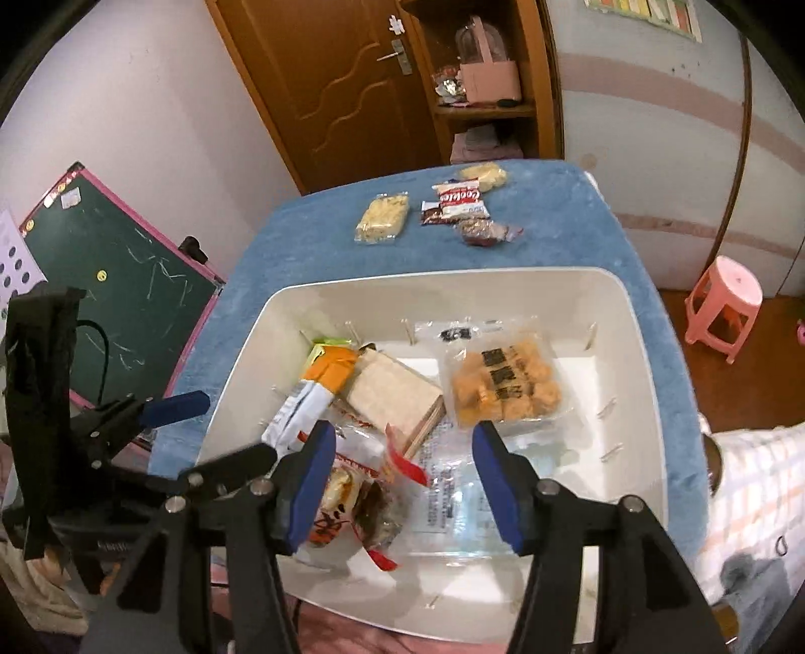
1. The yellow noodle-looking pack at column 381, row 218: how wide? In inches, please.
approximately 2.8 in
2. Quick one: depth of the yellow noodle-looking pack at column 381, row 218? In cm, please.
approximately 42.0 cm
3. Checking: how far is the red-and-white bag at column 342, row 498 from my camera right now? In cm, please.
approximately 17.8 cm
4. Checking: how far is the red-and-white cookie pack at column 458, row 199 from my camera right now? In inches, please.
approximately 15.8 in
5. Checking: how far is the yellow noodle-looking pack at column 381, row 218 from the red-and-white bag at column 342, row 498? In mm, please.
approximately 374 mm
